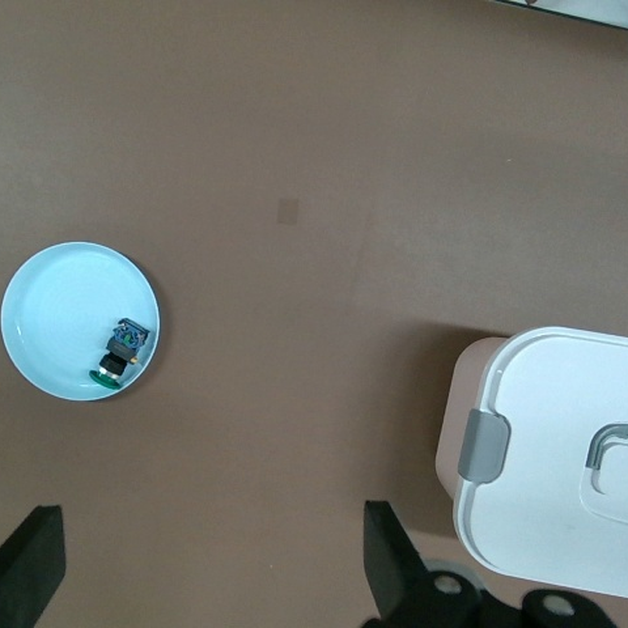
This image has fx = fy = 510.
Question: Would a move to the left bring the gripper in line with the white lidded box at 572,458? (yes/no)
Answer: no

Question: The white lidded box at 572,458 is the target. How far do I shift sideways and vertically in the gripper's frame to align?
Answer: 11.9 in to the right; 3.5 in down

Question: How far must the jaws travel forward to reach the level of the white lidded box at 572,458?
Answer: about 11.1 in

